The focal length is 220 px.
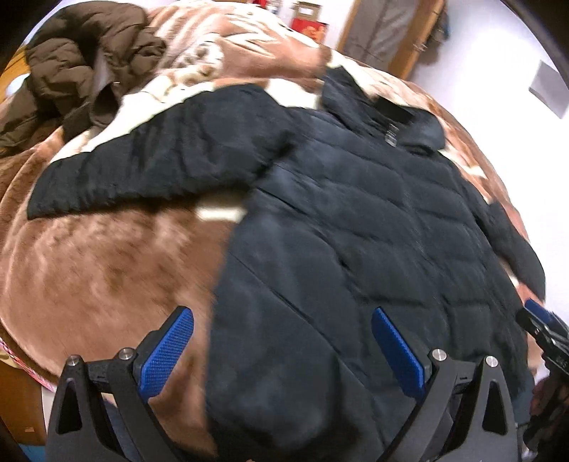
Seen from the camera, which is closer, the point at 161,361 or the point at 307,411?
the point at 161,361

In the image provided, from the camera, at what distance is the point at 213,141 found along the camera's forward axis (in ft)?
0.695

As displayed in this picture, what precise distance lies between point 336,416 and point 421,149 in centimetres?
43.5

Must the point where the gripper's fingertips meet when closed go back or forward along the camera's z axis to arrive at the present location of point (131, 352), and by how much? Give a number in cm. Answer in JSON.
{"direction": "back", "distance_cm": 6.6}

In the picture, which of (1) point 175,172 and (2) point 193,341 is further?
(1) point 175,172

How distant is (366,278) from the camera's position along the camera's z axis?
189 mm

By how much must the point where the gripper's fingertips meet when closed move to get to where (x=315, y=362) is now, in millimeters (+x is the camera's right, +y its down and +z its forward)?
(23, 45, 1)

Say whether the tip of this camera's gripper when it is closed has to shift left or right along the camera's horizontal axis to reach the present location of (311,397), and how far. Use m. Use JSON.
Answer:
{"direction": "right", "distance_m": 0.020}

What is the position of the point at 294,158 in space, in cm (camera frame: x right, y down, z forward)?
(1.6, -10.4, 24.9)

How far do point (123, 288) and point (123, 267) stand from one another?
0.024m

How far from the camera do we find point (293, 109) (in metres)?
0.313

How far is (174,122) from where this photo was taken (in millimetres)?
215

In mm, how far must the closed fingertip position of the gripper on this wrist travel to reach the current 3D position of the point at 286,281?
22

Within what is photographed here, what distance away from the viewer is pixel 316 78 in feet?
1.528

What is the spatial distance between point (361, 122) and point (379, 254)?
0.868 ft

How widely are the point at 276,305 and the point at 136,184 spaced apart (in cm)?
20.3

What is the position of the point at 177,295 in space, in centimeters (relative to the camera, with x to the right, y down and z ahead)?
(-9.0, 4.4, 17.0)

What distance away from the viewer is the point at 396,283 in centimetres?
19.4

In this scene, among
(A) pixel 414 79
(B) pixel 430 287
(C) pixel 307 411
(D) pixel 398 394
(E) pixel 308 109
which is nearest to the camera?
(C) pixel 307 411

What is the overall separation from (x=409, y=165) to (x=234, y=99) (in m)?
0.300

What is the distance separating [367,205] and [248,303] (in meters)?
0.187

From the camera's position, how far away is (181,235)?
21.2cm

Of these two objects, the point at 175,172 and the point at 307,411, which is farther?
the point at 175,172

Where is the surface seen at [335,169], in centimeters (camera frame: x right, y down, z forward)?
(6.8, -9.5, 26.0)

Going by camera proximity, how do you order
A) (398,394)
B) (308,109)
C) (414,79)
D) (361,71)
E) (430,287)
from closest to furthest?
1. (398,394)
2. (430,287)
3. (308,109)
4. (361,71)
5. (414,79)

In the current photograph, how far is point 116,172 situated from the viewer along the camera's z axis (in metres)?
0.203

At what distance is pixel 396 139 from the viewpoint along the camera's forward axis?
1.087ft
